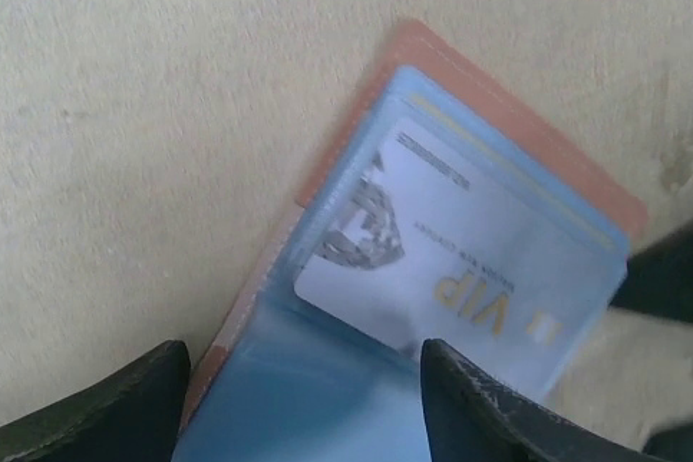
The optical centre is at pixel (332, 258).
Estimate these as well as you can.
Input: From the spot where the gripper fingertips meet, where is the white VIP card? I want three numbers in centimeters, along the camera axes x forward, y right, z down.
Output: (0.4, 3.6, -2.7)
